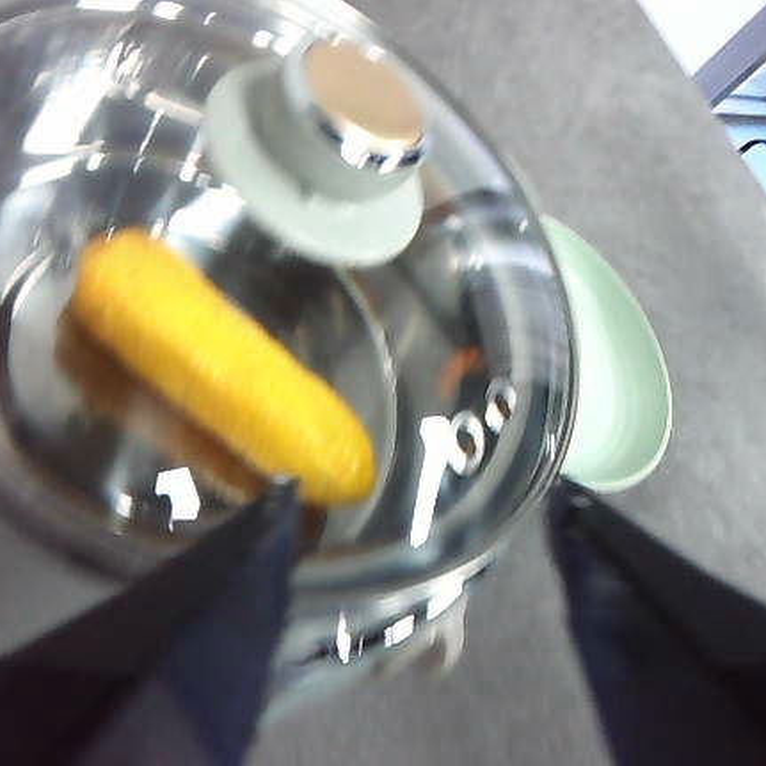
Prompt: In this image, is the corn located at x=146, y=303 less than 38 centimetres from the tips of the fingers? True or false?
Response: True.

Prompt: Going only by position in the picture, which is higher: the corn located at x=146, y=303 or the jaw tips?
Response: The corn located at x=146, y=303.

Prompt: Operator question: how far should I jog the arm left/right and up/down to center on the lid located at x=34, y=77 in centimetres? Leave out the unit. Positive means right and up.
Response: -13.2, 5.9

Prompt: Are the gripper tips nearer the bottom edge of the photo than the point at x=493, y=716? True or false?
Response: False.

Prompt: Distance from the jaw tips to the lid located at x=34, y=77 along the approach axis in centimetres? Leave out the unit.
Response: 17.3

